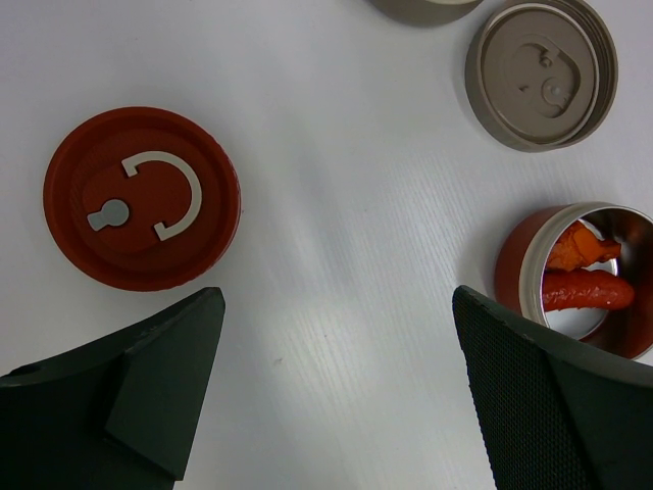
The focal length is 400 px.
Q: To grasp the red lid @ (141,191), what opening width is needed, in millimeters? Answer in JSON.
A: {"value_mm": 114}
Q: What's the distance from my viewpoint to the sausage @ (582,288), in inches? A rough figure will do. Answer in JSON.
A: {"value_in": 11}
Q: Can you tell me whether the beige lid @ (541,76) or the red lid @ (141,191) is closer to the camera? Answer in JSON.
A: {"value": "red lid"}
